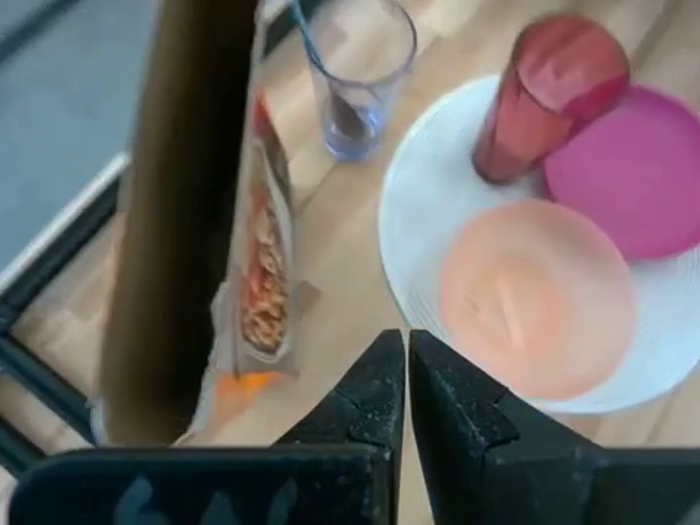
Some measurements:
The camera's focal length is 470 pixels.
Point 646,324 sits 46.9 centimetres from the camera.
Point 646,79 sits 53.1 centimetres from the camera.
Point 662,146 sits 49.6 centimetres from the camera.
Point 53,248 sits 44.5 centimetres from the camera.
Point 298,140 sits 49.4 centimetres from the camera.
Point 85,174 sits 134.7 centimetres from the camera.
